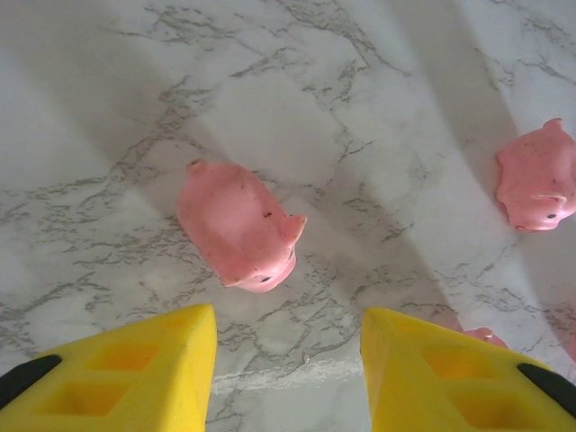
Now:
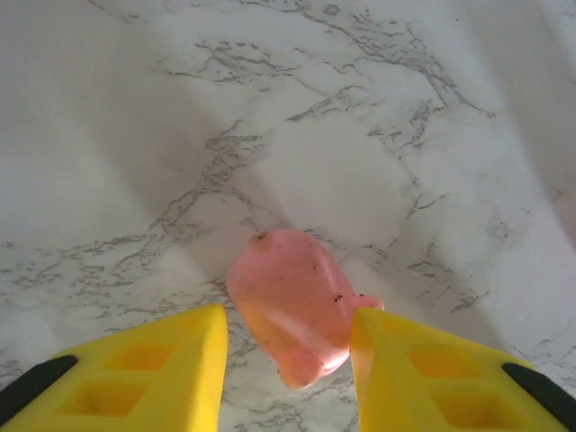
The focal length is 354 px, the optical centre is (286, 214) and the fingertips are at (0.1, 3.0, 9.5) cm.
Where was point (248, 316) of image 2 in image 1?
[191, 232]
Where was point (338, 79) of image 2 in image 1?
[274, 41]
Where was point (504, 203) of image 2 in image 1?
[422, 149]
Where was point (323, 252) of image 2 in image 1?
[252, 177]
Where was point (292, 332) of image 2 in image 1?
[227, 243]
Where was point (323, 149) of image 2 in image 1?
[264, 102]
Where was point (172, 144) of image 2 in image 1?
[127, 96]
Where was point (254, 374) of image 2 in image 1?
[212, 299]
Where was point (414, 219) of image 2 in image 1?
[346, 162]
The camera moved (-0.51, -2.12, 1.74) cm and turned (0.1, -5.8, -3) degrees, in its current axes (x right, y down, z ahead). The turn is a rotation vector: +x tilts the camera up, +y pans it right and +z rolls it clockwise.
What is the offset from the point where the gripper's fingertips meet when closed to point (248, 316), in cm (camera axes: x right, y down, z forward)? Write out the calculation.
Match in image 1: (191, 232)
Lens distortion: small
Without the rotation = (191, 232) rotated by (-0.1, 5.8, 3) degrees = (228, 228)
Shift in y = 228 − 316 = -88 px
Pixels from centre = 228 − 214 = 14 px
Depth = (focal length × move down − pixels from centre × move ahead) / shift = (354 × (-2.12) − 14 × 1.74) / (-88) = (-750.48 − 24.36) / (-88) = -774.84 / (-88) = 8.8 cm
Right of the camera = (x − centre x) × depth / focal length = (248 − 286) × 8.8 / 354 = -0.9 cm
Down from the camera = (y − centre y) × depth / focal length = (316 − 214) × 8.8 / 354 = 2.5 cm
Offset = (right, down, depth) − fingertips = (-0.9, 2.5, 8.8) − (0.1, 3.0, 9.5) = (-1.0, -0.5, -0.7) cm
If I closed now, would that point be between the fingertips? yes
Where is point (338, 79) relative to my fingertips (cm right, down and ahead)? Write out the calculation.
Match in image 1: (274, 41)
Lens distortion: small
Without the rotation = (274, 41) rotated by (-0.1, 5.8, 3) degrees = (319, 42)
Shift in y = 42 − 79 = -37 px
Pixels from centre = 42 − 214 = -172 px
Depth = (focal length × move down − pixels from centre × move ahead) / shift = (354 × (-2.12) − (-172) × 1.74) / (-37) = (-750.48 − (-299.28)) / (-37) = -451.2 / (-37) = 12.2 cm
Right of the camera = (x − centre x) × depth / focal length = (338 − 286) × 12.2 / 354 = 1.8 cm
Down from the camera = (y − centre y) × depth / focal length = (79 − 214) × 12.2 / 354 = -4.7 cm
Offset = (right, down, depth) − fingertips = (1.8, -4.7, 12.2) − (0.1, 3.0, 9.5) = (1.7, -7.7, 2.7) cm
If I closed now, would that point be between the fingertips? no
